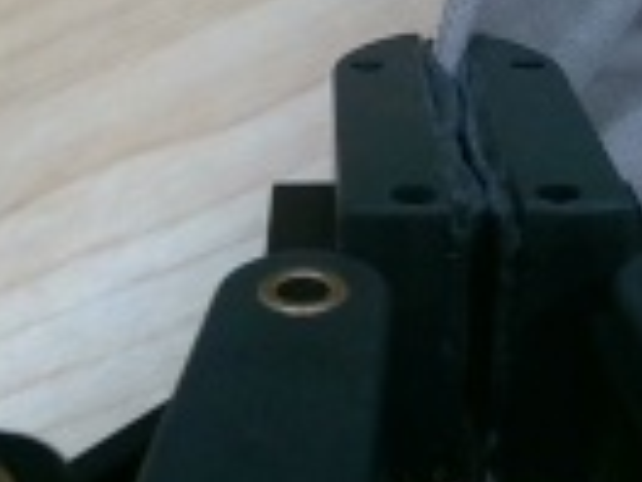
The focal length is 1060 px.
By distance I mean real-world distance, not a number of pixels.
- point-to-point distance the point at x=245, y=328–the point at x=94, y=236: 8 cm
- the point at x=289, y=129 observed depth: 16 cm
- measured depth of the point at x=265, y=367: 7 cm
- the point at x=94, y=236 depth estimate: 15 cm
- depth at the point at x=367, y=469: 6 cm
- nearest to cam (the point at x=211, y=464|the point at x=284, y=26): The point at x=211, y=464
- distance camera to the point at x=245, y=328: 8 cm
